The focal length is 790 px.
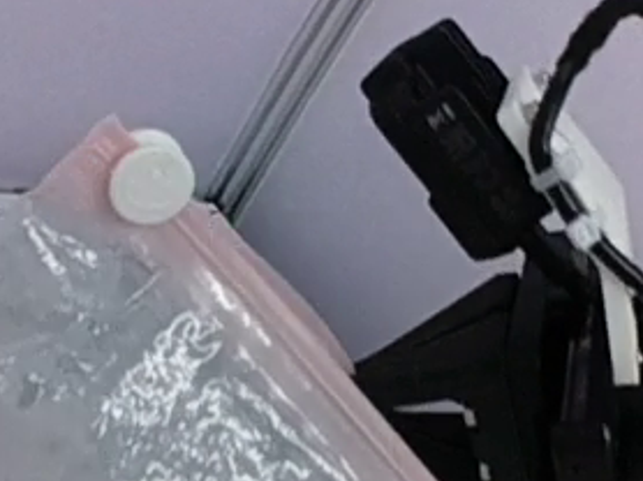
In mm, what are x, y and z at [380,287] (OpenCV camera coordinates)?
(51, 41, 683)

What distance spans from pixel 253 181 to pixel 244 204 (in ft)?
0.089

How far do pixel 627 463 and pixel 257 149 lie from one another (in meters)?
0.602

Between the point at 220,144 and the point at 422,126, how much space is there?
23.13 inches

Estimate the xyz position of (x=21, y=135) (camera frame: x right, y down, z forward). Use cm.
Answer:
(-23.4, -8.6, 58.9)

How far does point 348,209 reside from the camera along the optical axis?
0.709m

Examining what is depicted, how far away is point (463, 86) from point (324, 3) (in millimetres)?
554

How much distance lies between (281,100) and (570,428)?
0.601m

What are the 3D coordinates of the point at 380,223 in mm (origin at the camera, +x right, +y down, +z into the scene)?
(51, -15, 685)

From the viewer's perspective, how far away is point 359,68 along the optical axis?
705mm

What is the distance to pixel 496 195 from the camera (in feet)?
0.589

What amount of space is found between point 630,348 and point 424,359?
6.1cm

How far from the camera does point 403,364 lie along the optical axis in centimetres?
22.4

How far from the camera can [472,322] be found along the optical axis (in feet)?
0.722

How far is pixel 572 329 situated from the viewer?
0.662 feet

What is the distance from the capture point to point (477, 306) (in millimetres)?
224

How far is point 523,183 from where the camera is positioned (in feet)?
0.582

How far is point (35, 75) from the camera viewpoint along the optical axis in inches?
22.10
